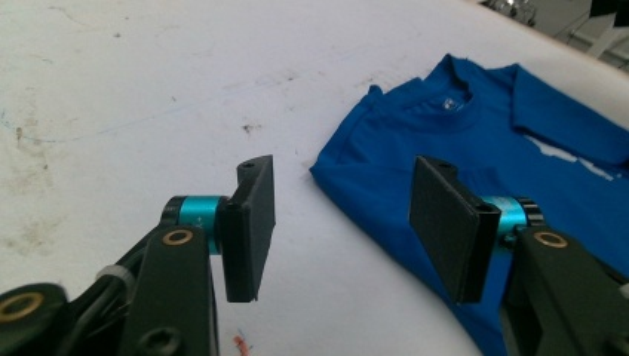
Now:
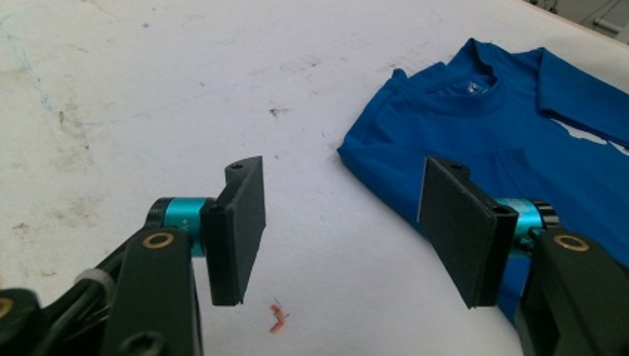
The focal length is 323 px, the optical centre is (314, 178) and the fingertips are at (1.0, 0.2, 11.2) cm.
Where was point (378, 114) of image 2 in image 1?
[352, 132]
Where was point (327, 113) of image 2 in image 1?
[301, 130]
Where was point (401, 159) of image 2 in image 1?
[375, 179]
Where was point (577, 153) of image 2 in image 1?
[548, 171]
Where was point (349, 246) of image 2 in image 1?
[318, 272]
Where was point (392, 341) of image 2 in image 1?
out of view
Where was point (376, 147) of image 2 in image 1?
[349, 166]
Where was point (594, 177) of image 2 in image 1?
[563, 195]
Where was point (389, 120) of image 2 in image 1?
[364, 138]
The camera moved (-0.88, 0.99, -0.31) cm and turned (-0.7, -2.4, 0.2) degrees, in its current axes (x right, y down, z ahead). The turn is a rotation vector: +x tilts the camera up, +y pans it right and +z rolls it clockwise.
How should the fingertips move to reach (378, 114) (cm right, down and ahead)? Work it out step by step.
Same point in image 1: (352, 132)
Lens distortion: small
With the camera's turn undone = (352, 132) rotated by (0.7, 2.4, -0.2) degrees = (366, 128)
Parallax in y = 128 - 114 = 14 px
Pixels from centre = 128 - 178 = -50 px
Depth = (focal length × move down - pixels from centre × move ahead) / parallax = (323 × 0.99 - (-50) × (-0.31)) / 14 = (319.77 - 15.5) / 14 = 304.27 / 14 = 21.7 cm
Right of the camera = (x - centre x) × depth / focal length = (378 - 314) × 21.7 / 323 = 4.3 cm
Down from the camera = (y - centre y) × depth / focal length = (114 - 178) × 21.7 / 323 = -4.3 cm
Offset = (right, down, depth) - fingertips = (4.3, -4.3, 21.7) - (1.0, 0.2, 11.2) = (3.3, -4.5, 10.5) cm
Between the fingers? no
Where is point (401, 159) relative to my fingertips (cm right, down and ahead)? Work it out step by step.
Same point in image 1: (375, 179)
Lens distortion: small
With the camera's turn undone = (375, 179) rotated by (0.7, 2.4, -0.2) degrees = (389, 175)
Parallax in y = 175 - 159 = 16 px
Pixels from centre = 175 - 178 = -3 px
Depth = (focal length × move down - pixels from centre × move ahead) / parallax = (323 × 0.99 - (-3) × (-0.31)) / 16 = (319.77 - 0.93) / 16 = 318.84 / 16 = 19.9 cm
Right of the camera = (x - centre x) × depth / focal length = (401 - 314) × 19.9 / 323 = 5.4 cm
Down from the camera = (y - centre y) × depth / focal length = (159 - 178) × 19.9 / 323 = -1.2 cm
Offset = (right, down, depth) - fingertips = (5.4, -1.2, 19.9) - (1.0, 0.2, 11.2) = (4.4, -1.4, 8.7) cm
Between the fingers? no
